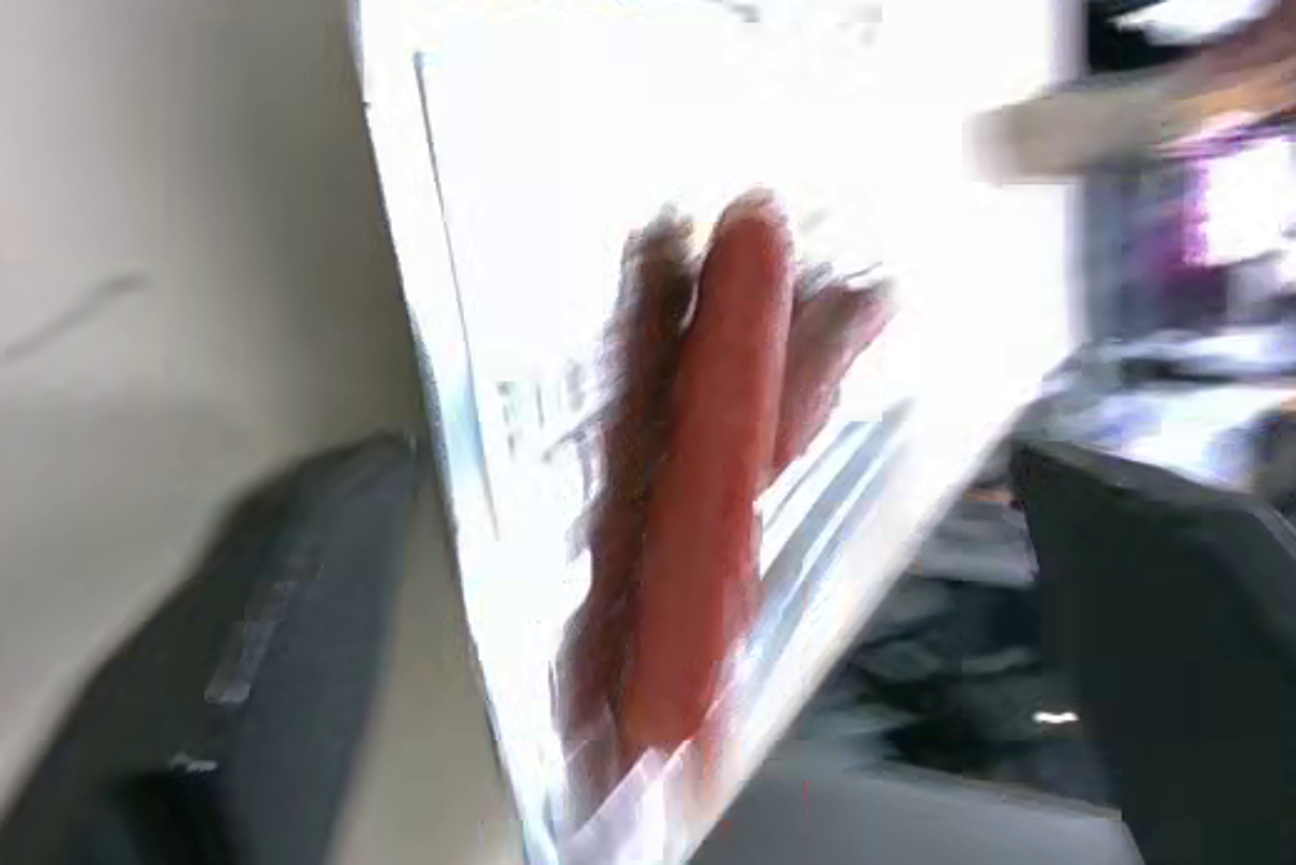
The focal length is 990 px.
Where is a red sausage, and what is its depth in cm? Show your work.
Position in the image: (701, 549)
Endpoints: (675, 747), (747, 198)
Size in pixels = √((747 - 675)² + (747 - 198)²) = 554 px
True size ≈ 8.1 cm
Depth = focal length × true size / size in pixels = 990 × 8.1 / 554 = 14.5 cm
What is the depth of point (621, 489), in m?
0.15
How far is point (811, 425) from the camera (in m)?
0.17
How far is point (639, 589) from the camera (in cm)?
13.7
